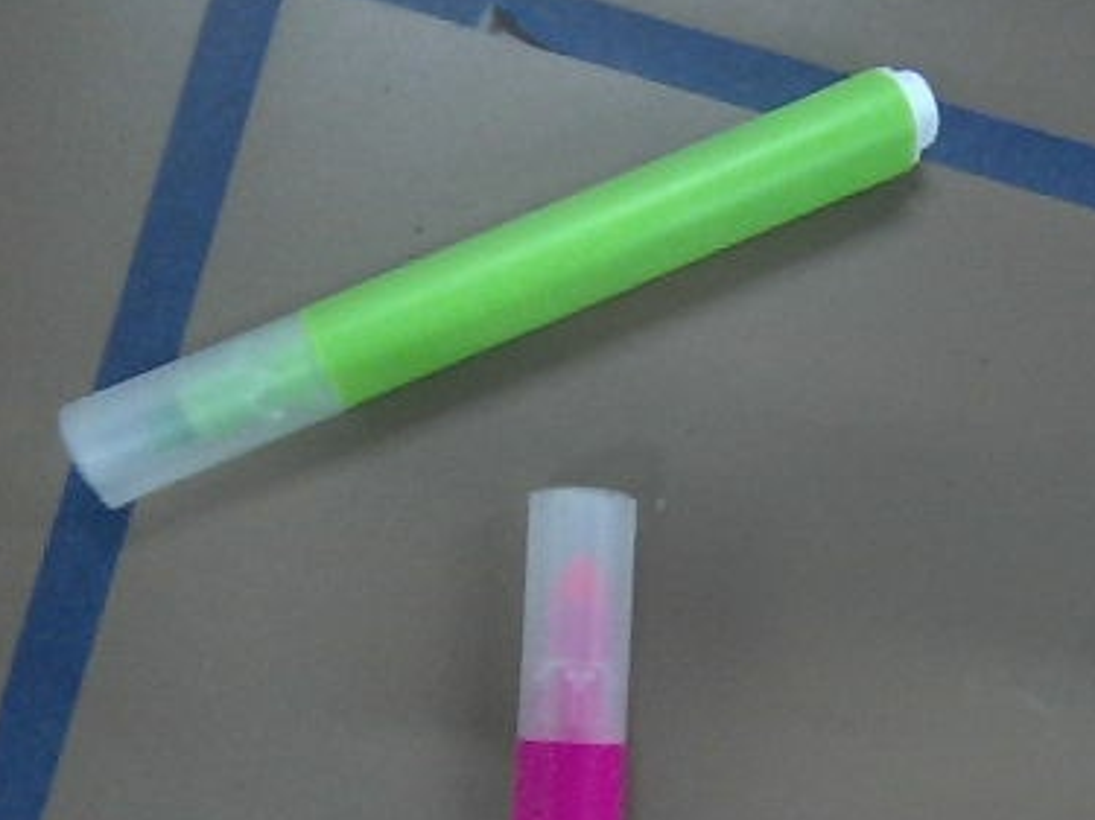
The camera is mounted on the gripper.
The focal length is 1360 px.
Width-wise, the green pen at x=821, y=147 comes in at 14 mm.
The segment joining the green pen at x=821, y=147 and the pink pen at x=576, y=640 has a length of 80 mm.
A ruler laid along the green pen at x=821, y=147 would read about 131 mm.
